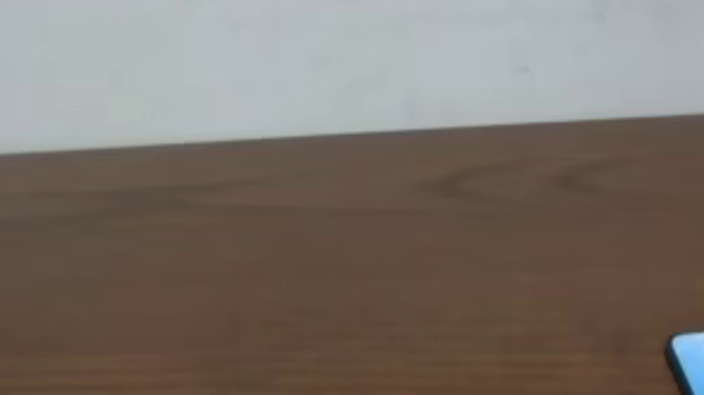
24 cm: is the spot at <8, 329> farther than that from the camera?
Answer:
Yes
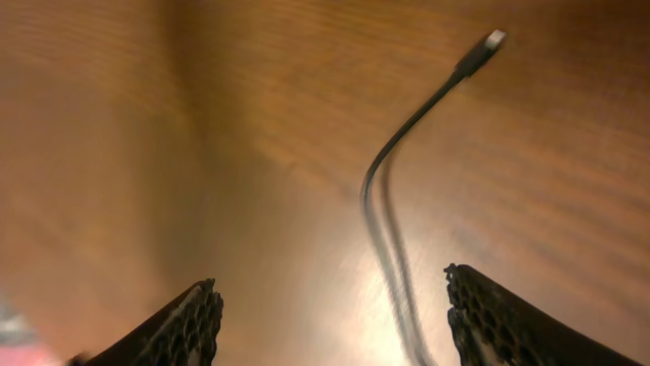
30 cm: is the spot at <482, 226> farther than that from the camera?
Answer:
No
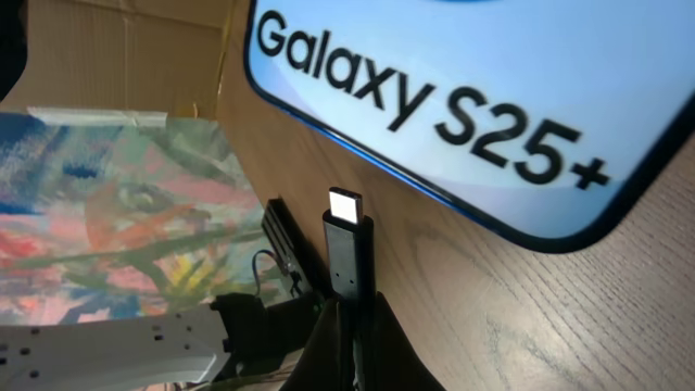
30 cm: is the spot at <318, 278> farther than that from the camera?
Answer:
Yes
